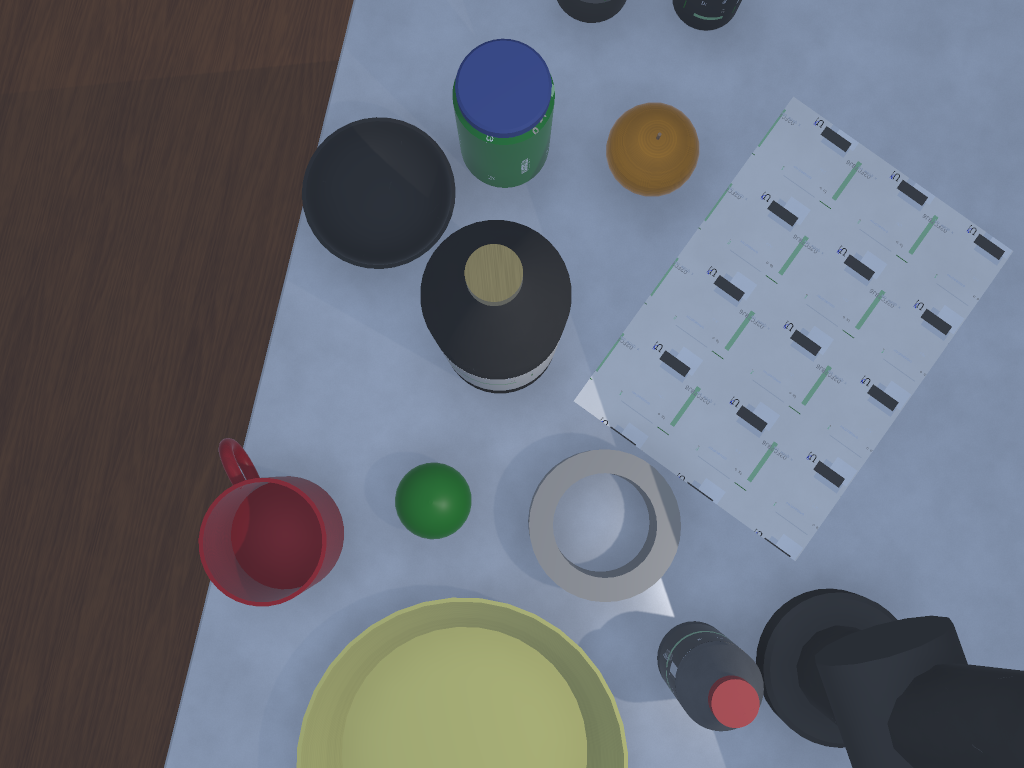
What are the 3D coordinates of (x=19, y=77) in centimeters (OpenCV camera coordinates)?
(-76.0, -47.3, 179.8)

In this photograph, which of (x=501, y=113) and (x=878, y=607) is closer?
(x=501, y=113)

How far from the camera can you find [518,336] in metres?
0.647

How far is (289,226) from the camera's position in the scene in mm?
1782

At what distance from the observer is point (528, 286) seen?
62.6 cm

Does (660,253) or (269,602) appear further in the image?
(660,253)

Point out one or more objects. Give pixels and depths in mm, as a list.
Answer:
- bottle [710,676]: 752 mm
- ball [433,500]: 841 mm

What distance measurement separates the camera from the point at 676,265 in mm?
910

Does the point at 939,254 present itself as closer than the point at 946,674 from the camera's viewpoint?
No

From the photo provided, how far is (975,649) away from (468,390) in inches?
17.16

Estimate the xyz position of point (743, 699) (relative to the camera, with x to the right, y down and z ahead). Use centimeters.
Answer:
(14.4, 19.7, 72.6)

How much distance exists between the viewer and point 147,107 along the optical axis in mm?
1795

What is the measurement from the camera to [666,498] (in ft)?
2.791

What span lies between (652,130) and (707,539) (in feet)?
1.023

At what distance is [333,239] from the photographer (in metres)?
0.893

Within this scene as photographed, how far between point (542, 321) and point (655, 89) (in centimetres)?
34.7

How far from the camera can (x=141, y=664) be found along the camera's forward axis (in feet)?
5.706

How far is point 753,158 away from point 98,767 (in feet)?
4.480
